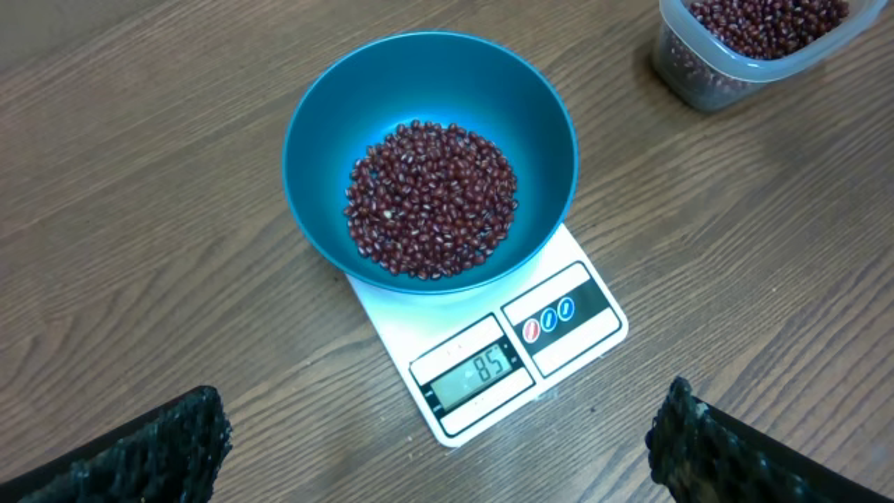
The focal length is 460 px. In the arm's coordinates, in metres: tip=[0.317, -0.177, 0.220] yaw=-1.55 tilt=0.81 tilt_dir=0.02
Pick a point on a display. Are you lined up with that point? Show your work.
Display: at (457, 384)
Going straight down, the gripper lands at: (446, 417)
Gap right in the picture ≈ 0.007 m
Gap up in the picture ≈ 0.020 m
Picture right, in the arm's axes = (cos(yaw), sin(yaw)) = (cos(-1.55), sin(-1.55)) = (0.021, -1.000)
Picture up, in the arm's axes = (-sin(yaw), cos(yaw)) = (1.000, 0.021)
Move = gap right × picture right + gap up × picture up = 0.007 × (0.021, -1.000) + 0.020 × (1.000, 0.021) = (0.020, -0.007) m
New position = tip + move = (0.317, -0.177) + (0.020, -0.007) = (0.337, -0.184) m
Distance to move = √(0.020² + (-0.007)²) = 0.021 m
Lined up (within 0.02 m)? 0.021 ≥ 0.02, so no
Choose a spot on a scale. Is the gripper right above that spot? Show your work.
Scale: at (485, 344)
Going straight down, the gripper lands at: (446, 417)
Gap right in the picture ≈ 0.026 m
Gap up in the picture ≈ 0.046 m
Picture right, in the arm's axes = (cos(yaw), sin(yaw)) = (cos(-1.55), sin(-1.55)) = (0.021, -1.000)
Picture up, in the arm's axes = (-sin(yaw), cos(yaw)) = (1.000, 0.021)
Move = gap right × picture right + gap up × picture up = 0.026 × (0.021, -1.000) + 0.046 × (1.000, 0.021) = (0.047, -0.025) m
New position = tip + move = (0.317, -0.177) + (0.047, -0.025) = (0.364, -0.202) m
Distance to move = √(0.047² + (-0.025)²) = 0.053 m
Lined up (within 0.02 m)? 0.053 ≥ 0.02, so no
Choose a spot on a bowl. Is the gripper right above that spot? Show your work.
Bowl: at (442, 77)
Going straight down, the gripper lands at: (446, 417)
Gap right in the picture ≈ -0.005 m
Gap up in the picture ≈ 0.218 m
Picture right, in the arm's axes = (cos(yaw), sin(yaw)) = (cos(-1.55), sin(-1.55)) = (0.021, -1.000)
Picture up, in the arm's axes = (-sin(yaw), cos(yaw)) = (1.000, 0.021)
Move = gap right × picture right + gap up × picture up = -0.005 × (0.021, -1.000) + 0.218 × (1.000, 0.021) = (0.218, 0.010) m
New position = tip + move = (0.317, -0.177) + (0.218, 0.010) = (0.535, -0.167) m
Distance to move = √(0.218² + 0.010²) = 0.218 m
Lined up (within 0.02 m)? 0.218 ≥ 0.02, so no
